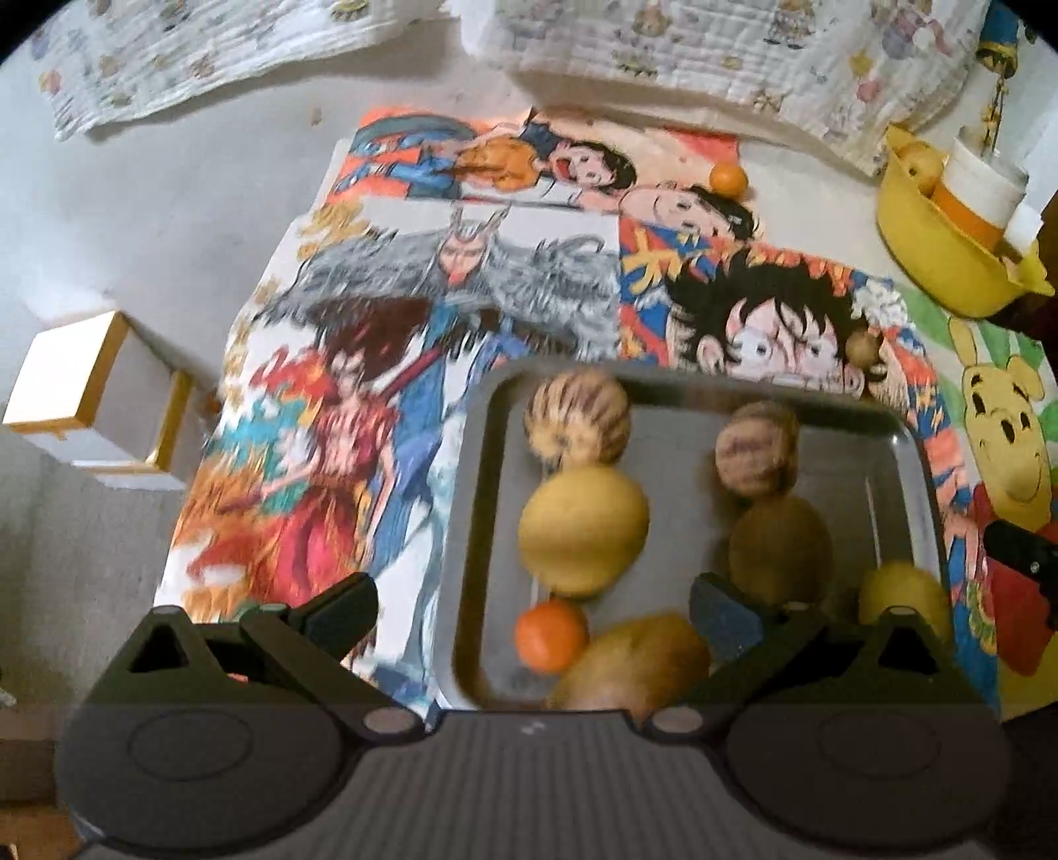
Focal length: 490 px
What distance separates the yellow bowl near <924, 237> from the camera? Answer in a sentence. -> It's 28.7 centimeters away.
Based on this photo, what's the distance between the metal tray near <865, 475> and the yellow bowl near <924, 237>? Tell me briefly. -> Approximately 23.3 centimeters.
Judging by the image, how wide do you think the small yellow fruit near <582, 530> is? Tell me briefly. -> Probably around 5.9 centimeters.
